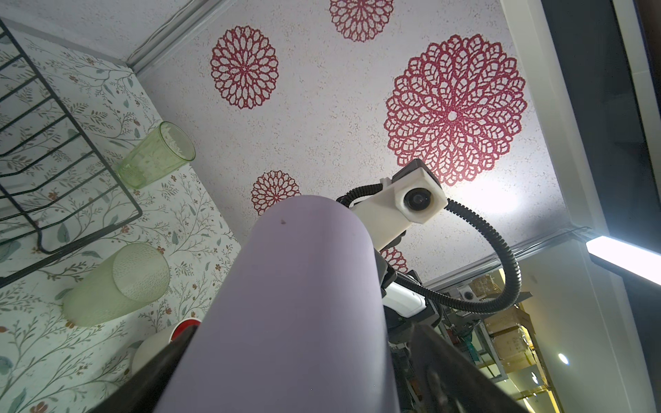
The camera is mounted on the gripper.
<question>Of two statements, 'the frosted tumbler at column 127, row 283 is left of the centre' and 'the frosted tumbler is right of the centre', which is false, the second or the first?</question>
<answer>the second</answer>
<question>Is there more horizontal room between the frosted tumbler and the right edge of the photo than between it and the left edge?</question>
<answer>yes</answer>
